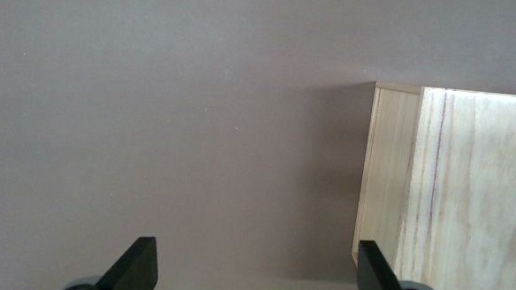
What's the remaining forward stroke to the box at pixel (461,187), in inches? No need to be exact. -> 11 in ahead.
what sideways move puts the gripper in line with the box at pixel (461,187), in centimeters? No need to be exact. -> For the box at pixel (461,187): 25 cm to the right.
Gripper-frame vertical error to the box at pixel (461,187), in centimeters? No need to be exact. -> The up/down move of the end effector in its own frame that lines it up with the box at pixel (461,187) is 4 cm down.
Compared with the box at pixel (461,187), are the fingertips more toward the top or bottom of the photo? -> The fingertips are nearer the bottom of the photo than the box at pixel (461,187).
